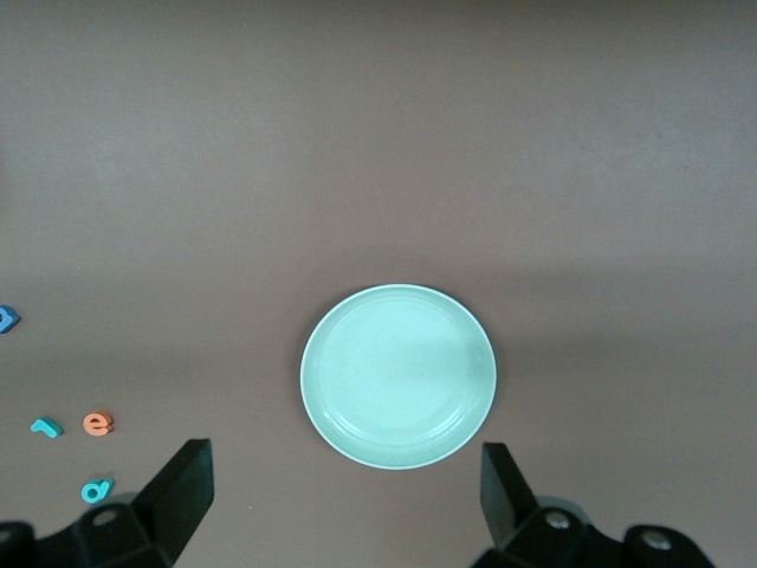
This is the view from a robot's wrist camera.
I'd like to know the width of the blue plate at pixel <398, 373>. [millimeters] -> 197 millimetres.
